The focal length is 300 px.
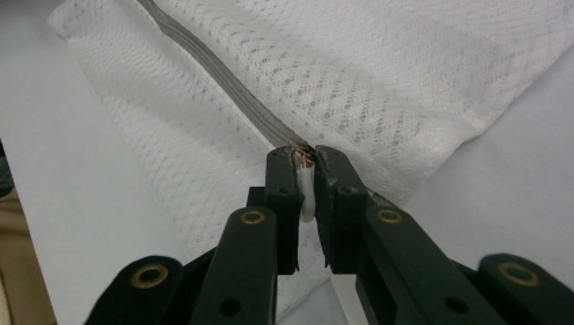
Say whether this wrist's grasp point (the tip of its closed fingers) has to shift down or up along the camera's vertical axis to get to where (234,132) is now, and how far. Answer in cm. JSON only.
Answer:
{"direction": "up", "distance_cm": 2.1}

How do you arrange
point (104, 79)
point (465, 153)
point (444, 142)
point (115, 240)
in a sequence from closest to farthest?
point (444, 142), point (465, 153), point (115, 240), point (104, 79)

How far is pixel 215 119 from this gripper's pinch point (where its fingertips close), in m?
0.07

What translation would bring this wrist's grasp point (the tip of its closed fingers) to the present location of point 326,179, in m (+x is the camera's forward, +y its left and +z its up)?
(-0.032, -0.002, 0.002)

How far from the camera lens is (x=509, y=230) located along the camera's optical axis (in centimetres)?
10.7

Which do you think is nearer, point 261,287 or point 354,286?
point 261,287

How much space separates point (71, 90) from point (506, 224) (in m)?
0.26

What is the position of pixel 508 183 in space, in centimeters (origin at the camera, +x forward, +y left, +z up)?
(11.2, -8.5, -0.8)

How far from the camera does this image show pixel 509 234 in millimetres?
106

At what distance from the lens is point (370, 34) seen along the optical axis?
0.15 m

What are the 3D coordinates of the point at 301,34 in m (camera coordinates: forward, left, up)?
(0.163, -0.008, 0.071)

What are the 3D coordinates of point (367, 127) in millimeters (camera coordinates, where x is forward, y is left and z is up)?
(103, -28, 12)

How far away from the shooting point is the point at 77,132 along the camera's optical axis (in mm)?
188

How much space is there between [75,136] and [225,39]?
0.13m

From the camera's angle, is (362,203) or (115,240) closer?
(362,203)

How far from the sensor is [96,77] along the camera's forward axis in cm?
20.1

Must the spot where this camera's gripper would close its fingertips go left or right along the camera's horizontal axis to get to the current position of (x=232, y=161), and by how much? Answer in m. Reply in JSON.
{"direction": "left", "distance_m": 0.035}

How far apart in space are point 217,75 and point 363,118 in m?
0.08

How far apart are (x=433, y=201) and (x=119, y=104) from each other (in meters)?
0.18

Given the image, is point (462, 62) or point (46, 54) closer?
point (462, 62)

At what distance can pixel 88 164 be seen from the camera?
0.570 feet

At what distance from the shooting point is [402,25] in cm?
14.6

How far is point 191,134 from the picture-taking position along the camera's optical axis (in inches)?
6.27

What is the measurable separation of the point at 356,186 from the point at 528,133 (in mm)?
87

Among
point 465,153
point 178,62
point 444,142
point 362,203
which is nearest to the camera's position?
point 362,203

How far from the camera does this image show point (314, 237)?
0.348 ft

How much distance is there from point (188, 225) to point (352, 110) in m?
0.09
